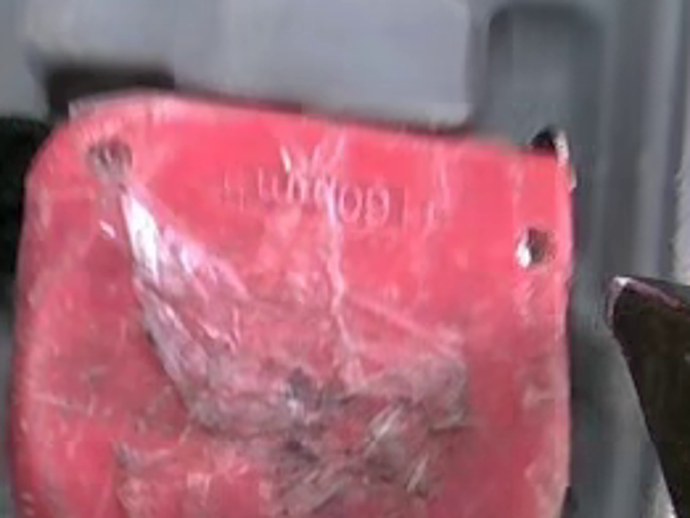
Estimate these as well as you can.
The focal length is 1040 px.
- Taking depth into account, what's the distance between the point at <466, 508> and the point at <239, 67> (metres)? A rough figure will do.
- 0.05 m.
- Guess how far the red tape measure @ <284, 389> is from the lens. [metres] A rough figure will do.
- 0.10 m.
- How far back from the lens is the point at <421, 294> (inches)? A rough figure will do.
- 4 in.
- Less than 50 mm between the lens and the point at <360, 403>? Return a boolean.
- False
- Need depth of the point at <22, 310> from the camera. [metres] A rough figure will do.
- 0.09 m.
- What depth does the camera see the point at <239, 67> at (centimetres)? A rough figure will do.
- 11 cm.
